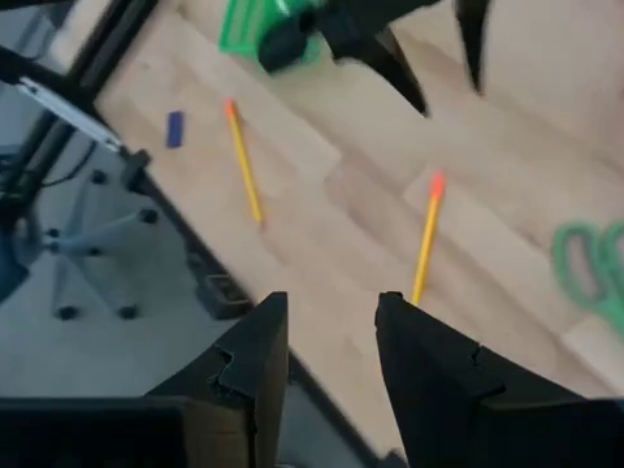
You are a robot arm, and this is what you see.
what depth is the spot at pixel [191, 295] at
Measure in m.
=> That's 1.568 metres.
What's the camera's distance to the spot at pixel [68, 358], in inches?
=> The spot at pixel [68, 358] sits about 72.0 inches away.
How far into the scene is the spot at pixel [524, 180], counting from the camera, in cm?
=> I'd say 38.5 centimetres.
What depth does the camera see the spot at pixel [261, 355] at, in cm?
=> Roughly 7.0 centimetres from the viewpoint.
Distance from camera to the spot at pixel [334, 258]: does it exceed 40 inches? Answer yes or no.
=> no
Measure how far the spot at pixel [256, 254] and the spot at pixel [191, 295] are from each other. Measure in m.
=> About 1.159 metres apart.
